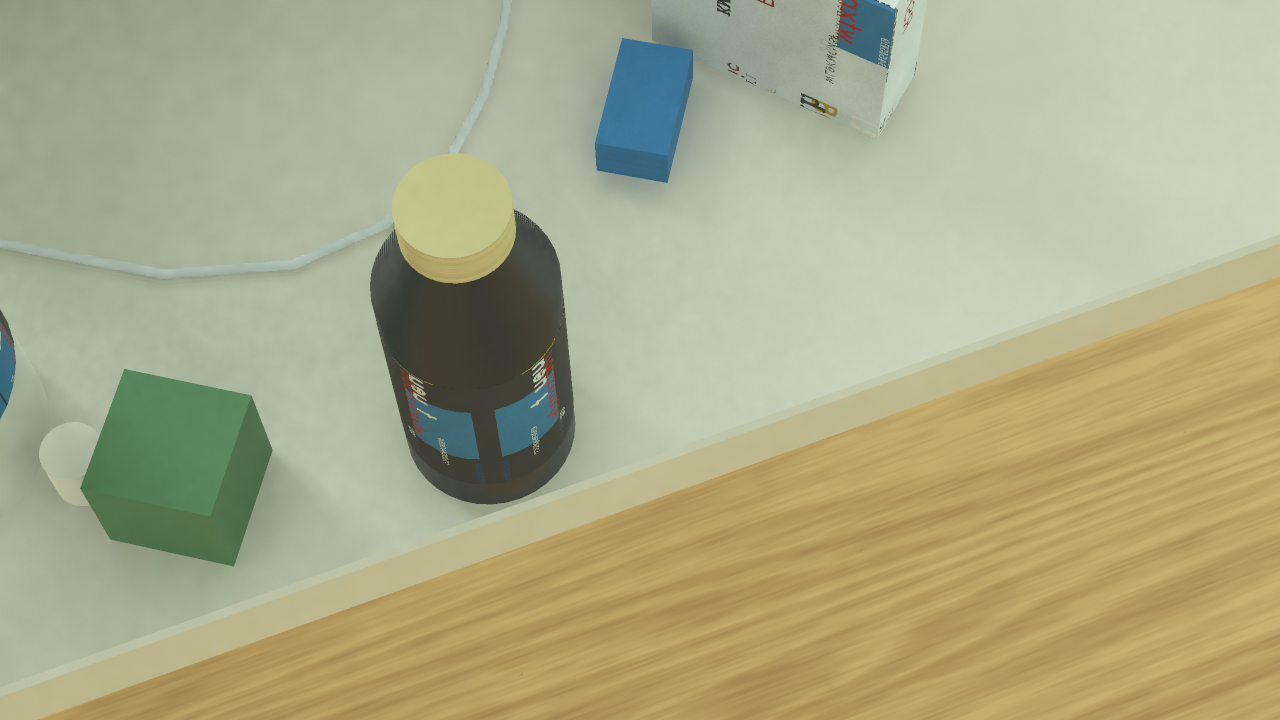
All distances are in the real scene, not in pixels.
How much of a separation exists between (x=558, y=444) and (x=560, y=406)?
0.021 meters

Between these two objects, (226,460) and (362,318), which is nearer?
(226,460)

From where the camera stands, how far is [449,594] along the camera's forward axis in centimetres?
145.1

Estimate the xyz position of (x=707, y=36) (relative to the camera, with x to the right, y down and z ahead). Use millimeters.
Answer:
(21, -102, 728)

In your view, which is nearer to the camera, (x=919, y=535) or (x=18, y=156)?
(x=18, y=156)

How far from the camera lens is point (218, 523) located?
64.4 centimetres

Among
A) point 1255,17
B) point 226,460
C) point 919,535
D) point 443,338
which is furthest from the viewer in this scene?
point 919,535

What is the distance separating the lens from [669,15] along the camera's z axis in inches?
28.70

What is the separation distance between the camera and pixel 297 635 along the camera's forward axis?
144.1 centimetres

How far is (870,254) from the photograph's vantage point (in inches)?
28.00

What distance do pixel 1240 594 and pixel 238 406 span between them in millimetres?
943

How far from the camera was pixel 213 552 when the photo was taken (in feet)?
2.170

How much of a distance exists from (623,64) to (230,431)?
17.6 centimetres

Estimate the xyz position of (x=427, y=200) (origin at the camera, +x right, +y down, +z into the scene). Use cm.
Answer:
(-5.3, -4.0, 57.0)

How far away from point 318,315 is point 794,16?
0.561ft

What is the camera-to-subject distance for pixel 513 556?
146.2 centimetres

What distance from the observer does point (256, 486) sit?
2.215 feet
